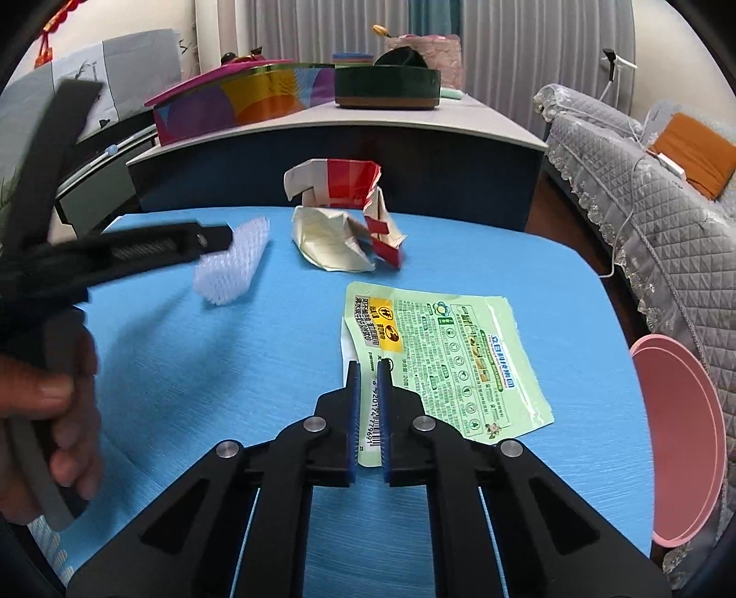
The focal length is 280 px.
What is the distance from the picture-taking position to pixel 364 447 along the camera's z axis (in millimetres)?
126

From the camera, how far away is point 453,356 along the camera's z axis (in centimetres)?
16.5

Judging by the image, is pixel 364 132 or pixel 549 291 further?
pixel 364 132

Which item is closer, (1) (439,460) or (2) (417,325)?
(1) (439,460)

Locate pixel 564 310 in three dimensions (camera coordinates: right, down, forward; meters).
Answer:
(0.161, 0.007, 0.191)

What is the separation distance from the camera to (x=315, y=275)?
0.737 ft

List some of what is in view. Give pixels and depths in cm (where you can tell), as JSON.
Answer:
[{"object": "flat green plastic wrapper", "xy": [460, 363], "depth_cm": 16.2}, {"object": "pink bin", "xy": [680, 436]}]

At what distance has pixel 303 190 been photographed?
0.731 feet

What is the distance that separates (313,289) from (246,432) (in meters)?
0.12

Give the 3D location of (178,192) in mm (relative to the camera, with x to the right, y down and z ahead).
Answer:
(-280, -162, 327)

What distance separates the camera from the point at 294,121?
0.25m

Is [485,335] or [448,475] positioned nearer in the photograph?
[448,475]

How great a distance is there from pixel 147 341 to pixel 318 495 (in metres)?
0.18

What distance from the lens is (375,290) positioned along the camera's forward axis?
0.20 metres

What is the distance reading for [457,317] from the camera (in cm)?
18.5

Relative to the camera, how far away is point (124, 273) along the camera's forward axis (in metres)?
0.08

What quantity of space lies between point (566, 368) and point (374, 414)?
5.28 inches

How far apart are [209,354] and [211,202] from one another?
0.26 metres
